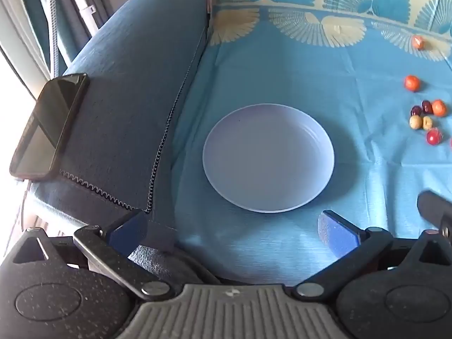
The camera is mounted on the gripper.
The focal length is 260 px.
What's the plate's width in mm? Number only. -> 194
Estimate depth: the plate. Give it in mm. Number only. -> 395
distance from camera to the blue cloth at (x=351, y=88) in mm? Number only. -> 482
